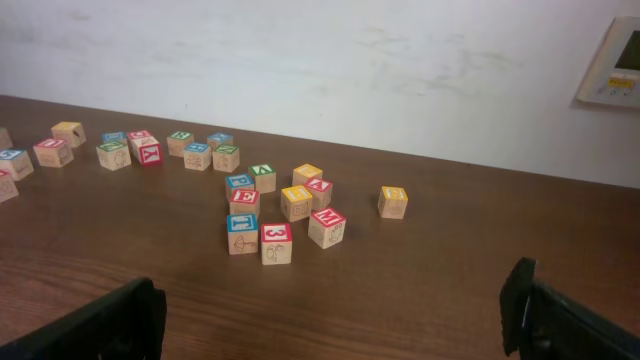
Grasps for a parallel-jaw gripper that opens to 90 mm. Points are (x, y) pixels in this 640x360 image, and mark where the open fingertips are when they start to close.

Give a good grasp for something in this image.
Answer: [[311, 246], [348, 228]]

